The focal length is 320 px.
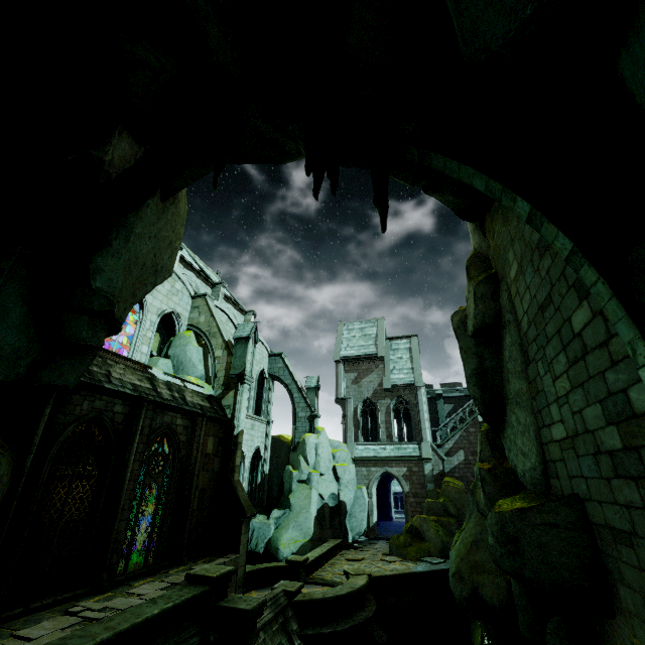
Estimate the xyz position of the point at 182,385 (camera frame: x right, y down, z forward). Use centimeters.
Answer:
(-674, 304, 1557)

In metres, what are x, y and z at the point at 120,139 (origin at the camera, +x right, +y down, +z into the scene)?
(-5.14, -4.65, 8.20)

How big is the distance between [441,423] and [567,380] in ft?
88.9

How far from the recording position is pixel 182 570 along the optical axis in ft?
39.0

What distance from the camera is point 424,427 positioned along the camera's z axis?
2941cm

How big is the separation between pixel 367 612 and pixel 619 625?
873 centimetres

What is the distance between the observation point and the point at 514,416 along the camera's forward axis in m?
11.0

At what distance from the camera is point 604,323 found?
5.60 metres

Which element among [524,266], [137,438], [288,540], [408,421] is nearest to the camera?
[524,266]

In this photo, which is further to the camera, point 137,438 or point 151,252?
point 137,438

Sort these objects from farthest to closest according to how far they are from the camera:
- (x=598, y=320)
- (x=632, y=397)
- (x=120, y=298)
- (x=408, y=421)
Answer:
(x=408, y=421), (x=120, y=298), (x=598, y=320), (x=632, y=397)

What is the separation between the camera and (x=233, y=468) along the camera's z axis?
16.0 m

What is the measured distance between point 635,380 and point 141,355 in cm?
1880

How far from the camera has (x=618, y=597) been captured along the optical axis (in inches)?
247

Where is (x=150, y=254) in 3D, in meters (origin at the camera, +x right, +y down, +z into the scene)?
(-5.05, -2.00, 9.48)

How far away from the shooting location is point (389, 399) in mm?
31719

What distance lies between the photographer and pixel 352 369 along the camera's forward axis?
34.2 meters

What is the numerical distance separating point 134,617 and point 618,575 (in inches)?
367

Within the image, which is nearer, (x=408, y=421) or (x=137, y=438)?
(x=137, y=438)

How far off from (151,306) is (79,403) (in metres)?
9.14

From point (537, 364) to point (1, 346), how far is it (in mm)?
12465

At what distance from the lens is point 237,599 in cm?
851
